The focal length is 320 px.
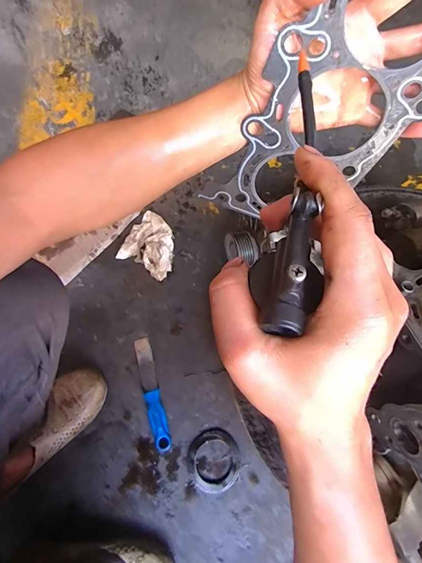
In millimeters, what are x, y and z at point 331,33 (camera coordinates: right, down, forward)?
(87, -178, 216)

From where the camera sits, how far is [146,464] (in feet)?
2.02

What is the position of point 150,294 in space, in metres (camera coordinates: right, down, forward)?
(-0.134, 0.026, 0.711)

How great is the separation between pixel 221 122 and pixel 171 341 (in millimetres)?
487

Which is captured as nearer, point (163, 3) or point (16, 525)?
point (16, 525)

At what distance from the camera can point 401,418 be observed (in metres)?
0.34

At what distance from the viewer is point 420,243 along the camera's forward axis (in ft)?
1.63

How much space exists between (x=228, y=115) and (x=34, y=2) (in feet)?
4.04

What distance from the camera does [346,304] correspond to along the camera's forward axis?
0.14 metres

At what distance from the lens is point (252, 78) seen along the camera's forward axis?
257mm

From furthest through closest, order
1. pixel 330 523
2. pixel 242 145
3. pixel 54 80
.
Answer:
pixel 54 80, pixel 242 145, pixel 330 523

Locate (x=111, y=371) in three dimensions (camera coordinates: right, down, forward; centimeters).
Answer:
(-20.2, 18.1, 66.7)

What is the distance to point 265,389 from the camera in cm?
15.4

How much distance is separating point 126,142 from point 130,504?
0.62 meters

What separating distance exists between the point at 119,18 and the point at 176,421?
1217mm

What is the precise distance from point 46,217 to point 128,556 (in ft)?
1.84

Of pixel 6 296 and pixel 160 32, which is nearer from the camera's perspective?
pixel 6 296

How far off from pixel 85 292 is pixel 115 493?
390 mm

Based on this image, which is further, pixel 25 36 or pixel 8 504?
pixel 25 36

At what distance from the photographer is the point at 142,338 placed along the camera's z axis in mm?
683

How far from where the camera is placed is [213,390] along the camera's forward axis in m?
0.65

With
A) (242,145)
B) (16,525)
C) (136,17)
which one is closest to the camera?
(242,145)

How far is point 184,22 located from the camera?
3.236 ft
